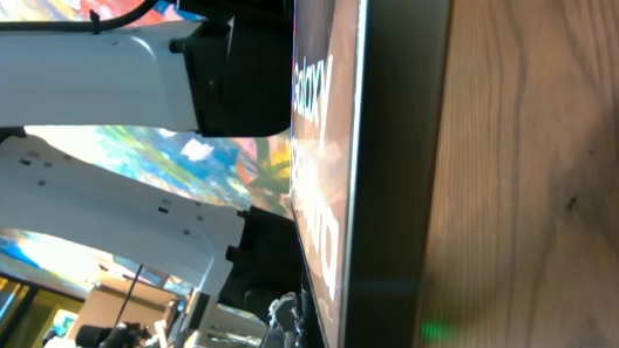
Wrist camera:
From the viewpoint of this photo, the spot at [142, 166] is one hundred forty-seven centimetres away.
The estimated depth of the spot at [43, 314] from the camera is three hundred eighty-seven centimetres.
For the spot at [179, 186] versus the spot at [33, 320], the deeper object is the spot at [33, 320].
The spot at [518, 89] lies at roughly thirty-four centimetres from the camera.
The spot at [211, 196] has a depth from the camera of one hundred fifty-two centimetres.
